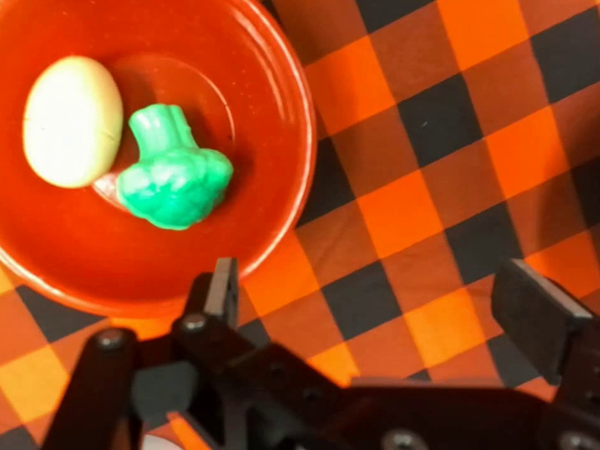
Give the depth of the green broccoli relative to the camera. 21.6 cm
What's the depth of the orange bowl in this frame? 24.4 cm
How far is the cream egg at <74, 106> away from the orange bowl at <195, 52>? 6.8 cm
